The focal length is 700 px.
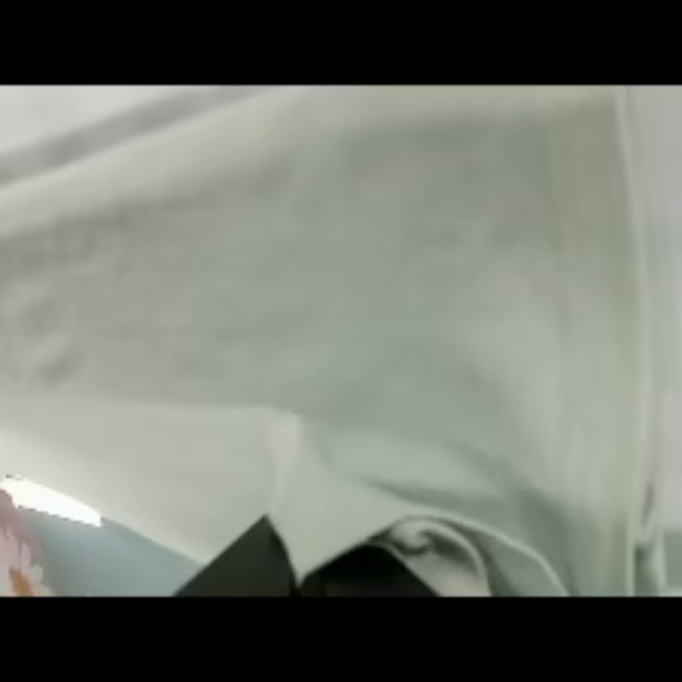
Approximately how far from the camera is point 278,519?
0.17 metres
